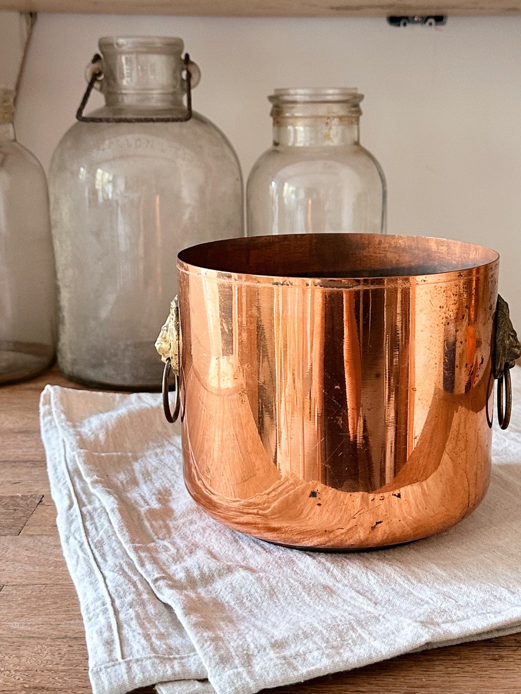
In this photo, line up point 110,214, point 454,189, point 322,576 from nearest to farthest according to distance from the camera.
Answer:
point 322,576 < point 110,214 < point 454,189

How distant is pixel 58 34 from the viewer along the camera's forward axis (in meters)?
0.94

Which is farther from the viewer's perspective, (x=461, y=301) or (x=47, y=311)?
(x=47, y=311)

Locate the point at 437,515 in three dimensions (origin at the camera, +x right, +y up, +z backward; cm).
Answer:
(10, -9, -47)

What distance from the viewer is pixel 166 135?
804 mm

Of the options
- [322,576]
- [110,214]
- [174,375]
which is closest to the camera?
[322,576]

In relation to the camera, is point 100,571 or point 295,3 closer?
point 100,571

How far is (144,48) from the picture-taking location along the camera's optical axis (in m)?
0.80

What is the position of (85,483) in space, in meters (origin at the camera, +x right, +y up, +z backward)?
(-0.12, -0.09, -0.58)

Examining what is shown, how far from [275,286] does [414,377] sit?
0.28 ft

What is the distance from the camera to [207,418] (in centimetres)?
49

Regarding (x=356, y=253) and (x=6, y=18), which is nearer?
(x=356, y=253)

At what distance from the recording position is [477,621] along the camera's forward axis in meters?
0.41

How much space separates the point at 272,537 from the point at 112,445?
0.68ft

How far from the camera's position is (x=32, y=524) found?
0.54m

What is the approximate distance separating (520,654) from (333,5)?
638 millimetres

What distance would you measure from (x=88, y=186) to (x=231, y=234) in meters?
0.14

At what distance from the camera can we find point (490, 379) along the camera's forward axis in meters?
0.50

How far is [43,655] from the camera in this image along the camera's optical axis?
1.32 feet

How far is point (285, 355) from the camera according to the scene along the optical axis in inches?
17.6

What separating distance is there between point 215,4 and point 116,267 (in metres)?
0.27

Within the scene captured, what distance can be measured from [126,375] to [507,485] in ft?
1.26

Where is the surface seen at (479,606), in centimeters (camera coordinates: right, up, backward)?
(11, -13, -42)
